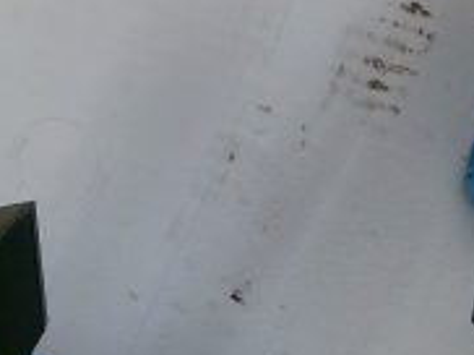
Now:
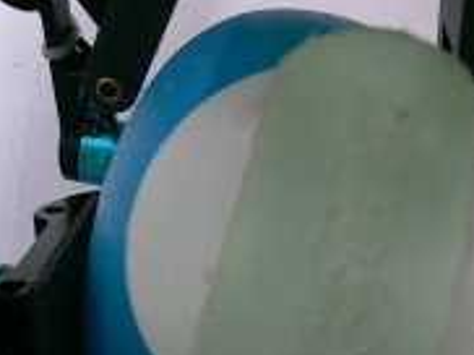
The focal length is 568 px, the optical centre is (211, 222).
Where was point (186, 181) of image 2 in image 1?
out of view
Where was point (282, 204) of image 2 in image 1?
out of view
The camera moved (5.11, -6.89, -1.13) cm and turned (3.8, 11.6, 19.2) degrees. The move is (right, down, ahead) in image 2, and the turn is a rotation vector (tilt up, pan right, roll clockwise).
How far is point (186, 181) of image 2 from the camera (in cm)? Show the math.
Match in image 1: out of view, so can't triangulate
Depth by eye ≈ 6.7 cm
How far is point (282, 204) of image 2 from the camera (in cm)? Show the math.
Match in image 1: out of view, so can't triangulate
Depth by eye ≈ 6.1 cm
